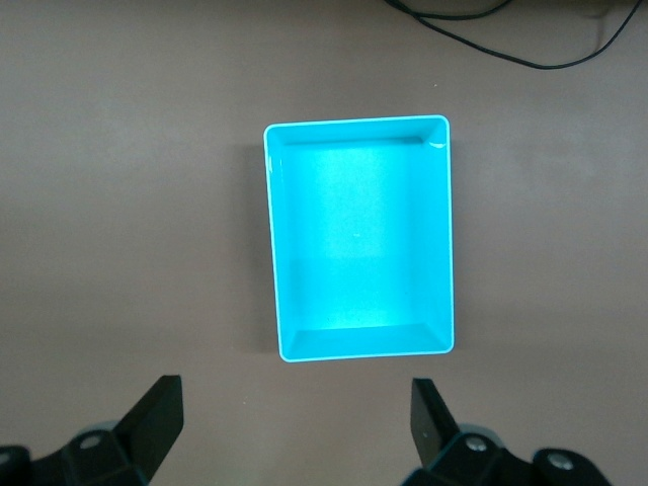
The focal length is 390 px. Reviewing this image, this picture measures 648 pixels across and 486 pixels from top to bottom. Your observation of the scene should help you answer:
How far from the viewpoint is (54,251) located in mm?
623

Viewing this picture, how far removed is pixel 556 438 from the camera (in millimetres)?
663

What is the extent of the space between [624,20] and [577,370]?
1.812 ft

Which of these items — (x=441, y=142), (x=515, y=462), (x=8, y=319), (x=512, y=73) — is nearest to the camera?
(x=515, y=462)

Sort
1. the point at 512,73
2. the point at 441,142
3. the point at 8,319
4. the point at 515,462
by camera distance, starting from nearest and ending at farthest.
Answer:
the point at 515,462
the point at 441,142
the point at 512,73
the point at 8,319

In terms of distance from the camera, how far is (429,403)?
0.126 meters

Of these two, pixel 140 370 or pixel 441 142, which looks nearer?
pixel 441 142

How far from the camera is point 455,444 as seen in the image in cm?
10.6

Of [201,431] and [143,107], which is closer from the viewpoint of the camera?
[143,107]

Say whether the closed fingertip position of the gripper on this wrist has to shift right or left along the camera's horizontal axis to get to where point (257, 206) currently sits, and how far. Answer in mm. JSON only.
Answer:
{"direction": "left", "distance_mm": 97}

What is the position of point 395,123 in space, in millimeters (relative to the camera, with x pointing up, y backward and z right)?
(154, -496, 87)

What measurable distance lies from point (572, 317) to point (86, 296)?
79.6 cm

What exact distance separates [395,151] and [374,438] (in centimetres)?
47.7

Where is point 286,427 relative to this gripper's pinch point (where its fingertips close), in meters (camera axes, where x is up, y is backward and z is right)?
(-0.249, -0.495, -0.057)

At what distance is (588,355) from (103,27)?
930mm

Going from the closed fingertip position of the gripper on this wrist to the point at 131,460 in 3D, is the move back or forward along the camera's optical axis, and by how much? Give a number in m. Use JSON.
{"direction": "back", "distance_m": 0.052}

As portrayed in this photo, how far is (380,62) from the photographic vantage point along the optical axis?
594mm

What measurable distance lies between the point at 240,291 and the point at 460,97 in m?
0.458

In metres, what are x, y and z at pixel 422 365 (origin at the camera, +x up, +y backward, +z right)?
(-0.199, -0.647, 0.159)

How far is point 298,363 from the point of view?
2.120ft

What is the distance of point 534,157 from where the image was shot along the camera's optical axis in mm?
611

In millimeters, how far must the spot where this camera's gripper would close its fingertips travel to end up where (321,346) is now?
414

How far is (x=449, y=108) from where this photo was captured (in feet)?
1.974

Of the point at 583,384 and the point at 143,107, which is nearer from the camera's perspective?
the point at 143,107

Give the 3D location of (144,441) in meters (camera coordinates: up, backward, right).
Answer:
(-0.060, -0.118, -0.055)

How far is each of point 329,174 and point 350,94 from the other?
126 mm

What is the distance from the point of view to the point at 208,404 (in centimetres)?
65.3
